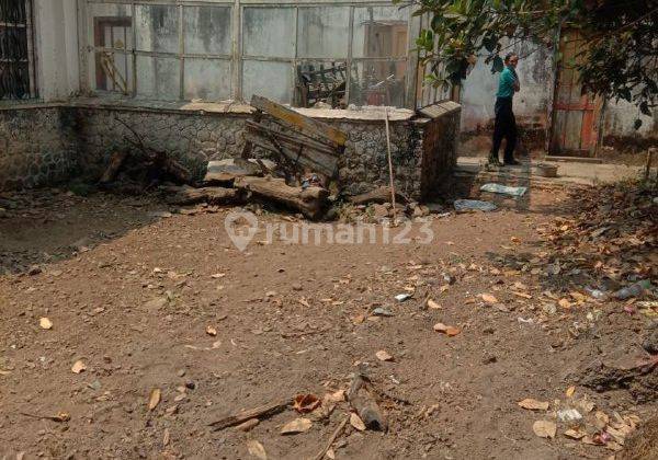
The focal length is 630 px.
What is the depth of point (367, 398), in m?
3.896
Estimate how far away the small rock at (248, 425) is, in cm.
385.0
